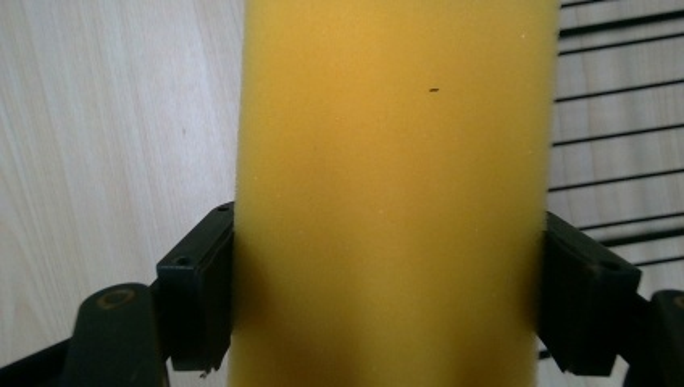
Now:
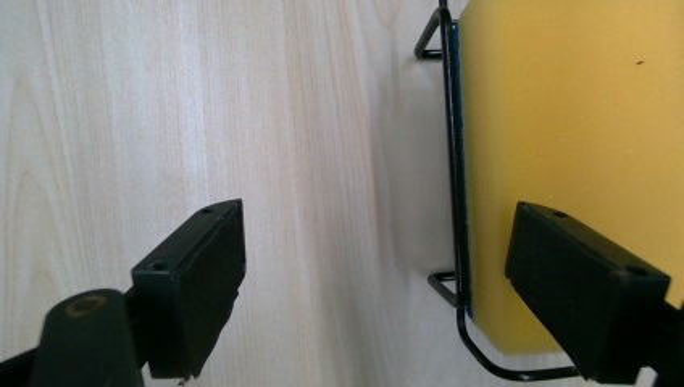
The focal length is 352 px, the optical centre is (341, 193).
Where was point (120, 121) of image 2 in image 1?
[71, 166]
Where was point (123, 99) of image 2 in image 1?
[71, 145]
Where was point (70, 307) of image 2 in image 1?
on the gripper
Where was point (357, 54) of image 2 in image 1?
hidden
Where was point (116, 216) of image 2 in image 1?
[80, 251]
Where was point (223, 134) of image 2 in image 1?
[163, 168]
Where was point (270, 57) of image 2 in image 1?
[197, 91]
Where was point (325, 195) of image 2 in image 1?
hidden
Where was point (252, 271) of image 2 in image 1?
hidden
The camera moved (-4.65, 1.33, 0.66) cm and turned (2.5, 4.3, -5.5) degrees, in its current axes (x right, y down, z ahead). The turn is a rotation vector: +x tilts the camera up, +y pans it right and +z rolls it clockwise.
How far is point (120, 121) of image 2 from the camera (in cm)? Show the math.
Same point in image 1: (71, 166)
Lens distortion: small
With the camera's turn undone = (71, 166) rotated by (-2.5, -4.3, 5.5) degrees = (31, 152)
Parallax in x = 31 - 120 = -89 px
Pixels from centre = 31 - 341 = -310 px
Depth = (focal length · move right - pixels from centre · move ahead) / parallax = (352 · (-4.65) - (-310) · 0.66) / (-89) = (-1636.8 - (-204.6)) / (-89) = -1432.2 / (-89) = 16.1 cm
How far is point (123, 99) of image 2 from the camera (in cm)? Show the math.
Same point in image 1: (71, 145)
Lens distortion: small
With the camera's turn undone = (71, 145) rotated by (-2.5, -4.3, 5.5) degrees = (34, 130)
Parallax in x = 34 - 123 = -89 px
Pixels from centre = 34 - 341 = -307 px
Depth = (focal length · move right - pixels from centre · move ahead) / parallax = (352 · (-4.65) - (-307) · 0.66) / (-89) = (-1636.8 - (-202.62)) / (-89) = -1434.18 / (-89) = 16.1 cm
